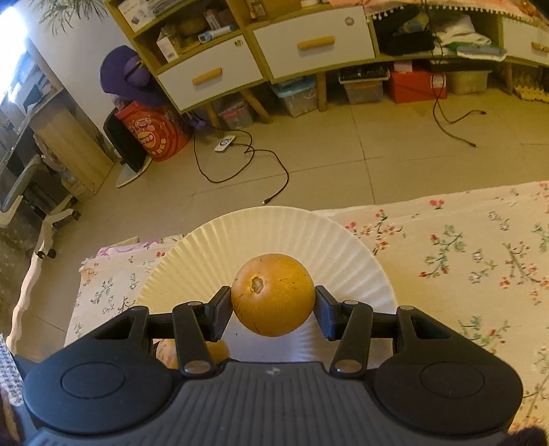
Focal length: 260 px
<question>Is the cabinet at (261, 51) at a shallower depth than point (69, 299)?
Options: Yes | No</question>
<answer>Yes</answer>
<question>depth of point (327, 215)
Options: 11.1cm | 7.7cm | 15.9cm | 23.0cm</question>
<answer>23.0cm</answer>
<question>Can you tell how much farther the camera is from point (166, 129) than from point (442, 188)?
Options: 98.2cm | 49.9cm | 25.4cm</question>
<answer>49.9cm</answer>
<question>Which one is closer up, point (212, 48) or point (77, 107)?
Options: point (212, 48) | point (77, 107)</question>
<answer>point (212, 48)</answer>
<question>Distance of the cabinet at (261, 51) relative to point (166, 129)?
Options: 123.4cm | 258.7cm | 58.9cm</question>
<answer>58.9cm</answer>
